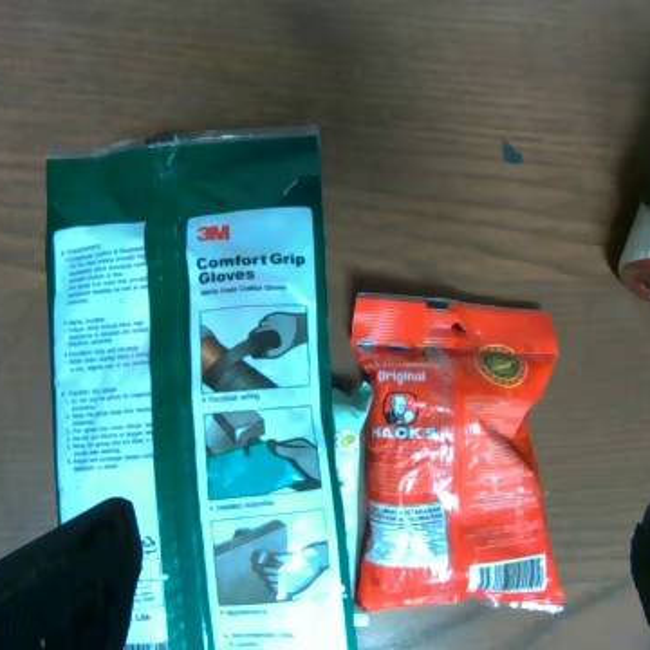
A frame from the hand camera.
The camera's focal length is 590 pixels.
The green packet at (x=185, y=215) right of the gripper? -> No.
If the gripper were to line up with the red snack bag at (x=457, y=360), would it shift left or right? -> Pretty sure it's right.
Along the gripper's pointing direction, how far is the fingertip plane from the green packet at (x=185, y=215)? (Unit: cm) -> That'd be 20.6 cm.
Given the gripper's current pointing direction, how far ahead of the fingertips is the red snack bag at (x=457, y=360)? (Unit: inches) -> About 7.6 in along the axis.
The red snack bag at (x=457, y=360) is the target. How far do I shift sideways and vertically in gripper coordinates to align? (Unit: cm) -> You'd move 3.8 cm to the right and 7.6 cm down.
